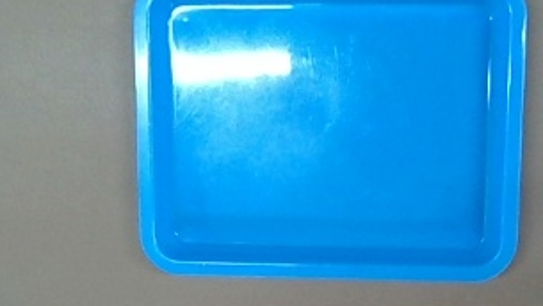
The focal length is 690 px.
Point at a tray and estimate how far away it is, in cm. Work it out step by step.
Location: (330, 116)
Edge pixels: (137, 125), (520, 125)
Span in the image = 520 - 137 = 383 px
Real span ≈ 33.0 cm
Depth = focal length · real span / span in the image = 690 · 33.0 / 383 = 59.5 cm
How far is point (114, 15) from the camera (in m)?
0.614
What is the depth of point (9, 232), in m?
0.646
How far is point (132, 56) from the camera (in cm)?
61.9
